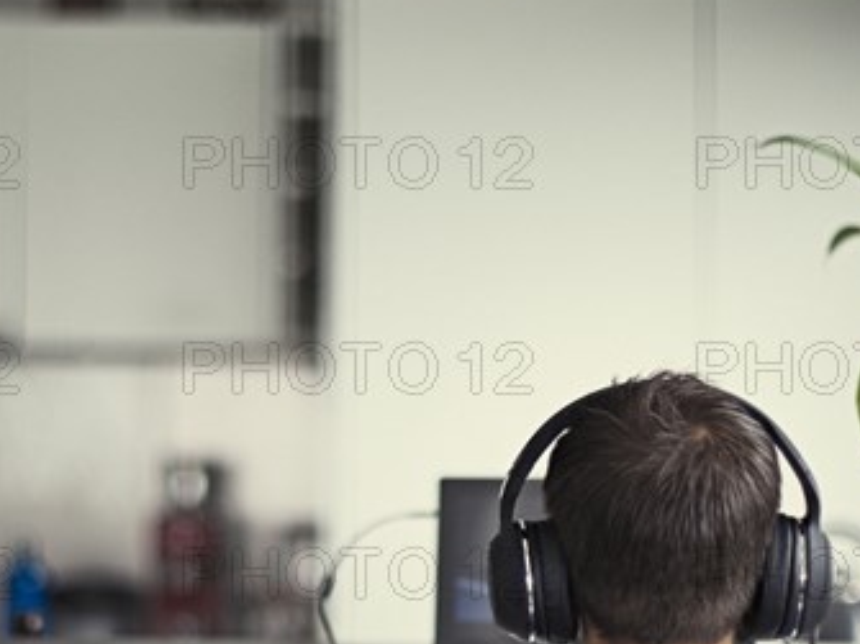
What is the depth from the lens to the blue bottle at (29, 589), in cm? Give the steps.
Edges: (23, 542), (29, 637)
Actual span across the line of sight ~ 21.9 cm
Span in pixels = sqrt((29 - 23)**2 + (637 - 542)**2) = 95 px
Focal length ~ 1910 px
Distance = focal length * actual span / span in pixels = 1910 * 21.9 / 95 = 440.3 cm
